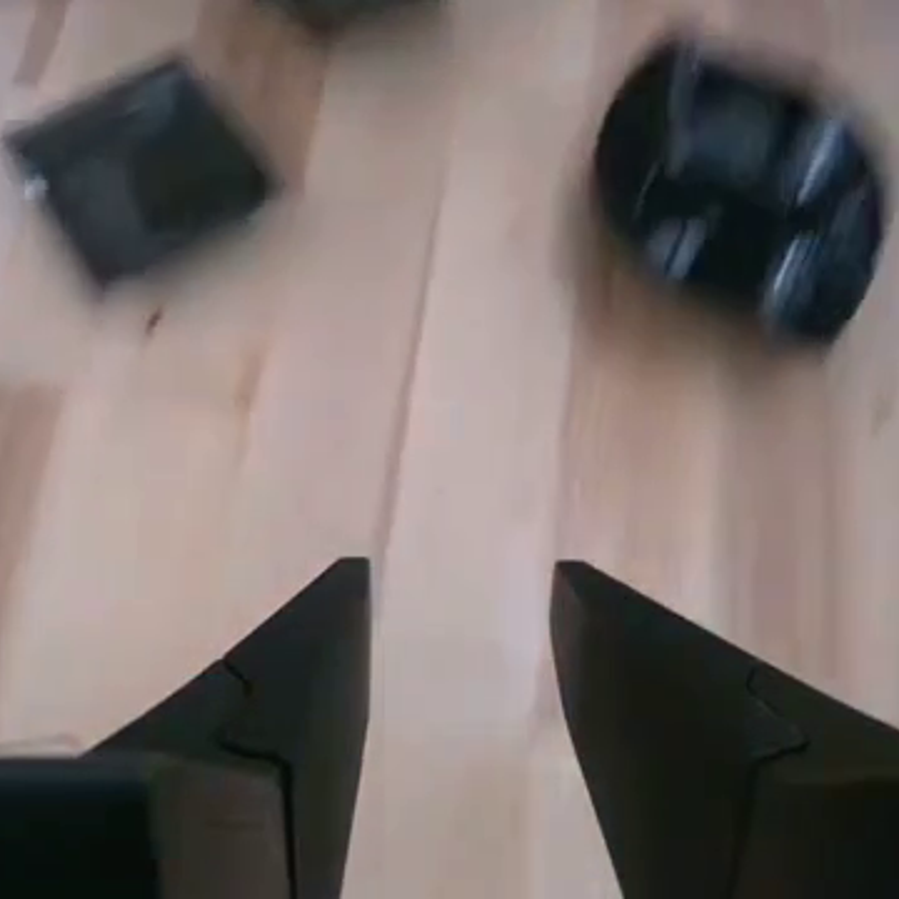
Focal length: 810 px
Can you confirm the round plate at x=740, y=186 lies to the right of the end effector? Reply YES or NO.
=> YES
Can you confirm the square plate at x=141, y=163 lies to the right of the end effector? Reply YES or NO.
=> NO
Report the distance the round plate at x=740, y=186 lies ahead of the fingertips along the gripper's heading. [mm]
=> 156 millimetres
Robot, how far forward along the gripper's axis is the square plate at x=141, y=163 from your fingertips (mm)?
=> 163 millimetres
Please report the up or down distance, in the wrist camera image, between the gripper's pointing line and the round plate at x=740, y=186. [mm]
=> 47 millimetres up
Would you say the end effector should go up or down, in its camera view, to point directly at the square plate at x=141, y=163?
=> up
